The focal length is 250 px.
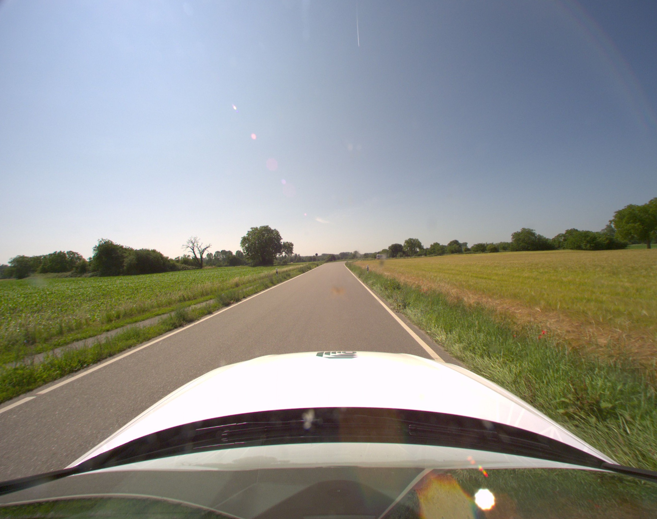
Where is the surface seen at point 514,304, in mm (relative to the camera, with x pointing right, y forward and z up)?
(4717, 6401, -1196)

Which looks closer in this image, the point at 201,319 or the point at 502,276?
the point at 201,319

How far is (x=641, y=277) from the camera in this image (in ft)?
37.0

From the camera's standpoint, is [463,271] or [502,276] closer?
[502,276]

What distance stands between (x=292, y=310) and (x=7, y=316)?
60.8 feet

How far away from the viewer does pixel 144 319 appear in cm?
997

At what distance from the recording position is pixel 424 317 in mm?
5753

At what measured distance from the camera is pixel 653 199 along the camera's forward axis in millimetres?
73954

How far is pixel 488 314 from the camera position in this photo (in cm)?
559

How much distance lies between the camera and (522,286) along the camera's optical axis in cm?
1015

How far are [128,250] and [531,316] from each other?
94812 millimetres

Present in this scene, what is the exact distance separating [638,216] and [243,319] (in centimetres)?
11711

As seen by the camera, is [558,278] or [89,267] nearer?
[558,278]

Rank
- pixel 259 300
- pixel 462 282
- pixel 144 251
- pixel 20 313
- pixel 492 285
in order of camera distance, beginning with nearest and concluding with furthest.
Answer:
pixel 259 300, pixel 492 285, pixel 462 282, pixel 20 313, pixel 144 251

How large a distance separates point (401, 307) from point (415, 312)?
1.01 metres

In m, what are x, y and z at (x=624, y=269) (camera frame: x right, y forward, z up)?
(17.06, 14.38, -0.66)

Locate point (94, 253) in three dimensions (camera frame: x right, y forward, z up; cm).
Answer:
(-6622, 6834, 114)

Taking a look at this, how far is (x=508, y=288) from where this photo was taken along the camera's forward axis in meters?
9.92

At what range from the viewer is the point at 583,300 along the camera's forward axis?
7391 millimetres

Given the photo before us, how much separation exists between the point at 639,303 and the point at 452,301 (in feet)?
16.1

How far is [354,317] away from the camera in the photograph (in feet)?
21.3

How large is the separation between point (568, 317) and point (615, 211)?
11256 cm

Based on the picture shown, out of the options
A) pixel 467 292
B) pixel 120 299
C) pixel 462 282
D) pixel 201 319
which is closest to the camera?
pixel 201 319
